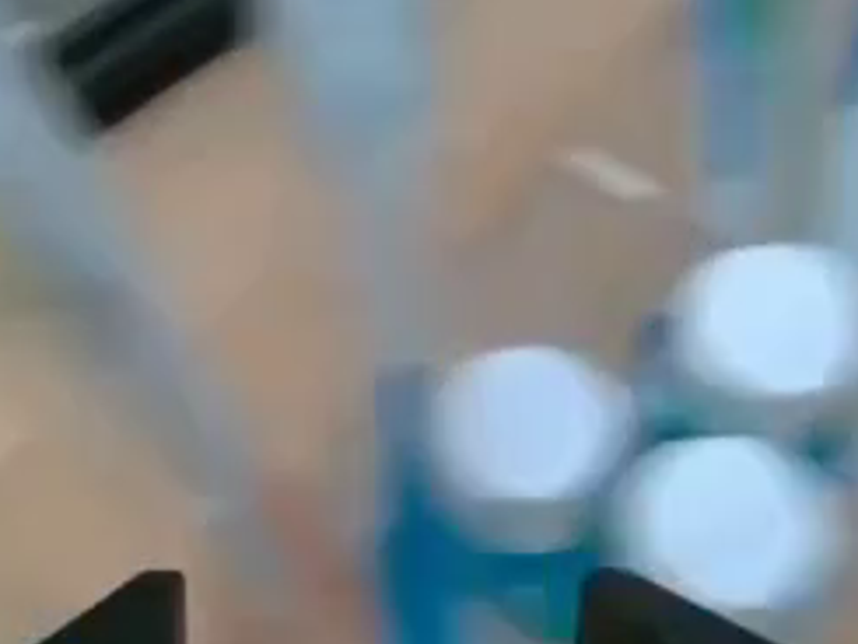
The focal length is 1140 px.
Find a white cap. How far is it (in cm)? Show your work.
Location: (530, 418)
Edge pixels: (468, 523), (571, 356)
Span in pixels = sqrt((571 - 468)**2 + (523 - 356)**2) = 196 px
True span ~ 2.5 cm
Distance from the camera = focal length * true span / span in pixels = 1140 * 2.5 / 196 = 14.5 cm
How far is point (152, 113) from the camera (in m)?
0.294
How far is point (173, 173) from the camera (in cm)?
28.6
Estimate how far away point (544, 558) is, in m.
0.146
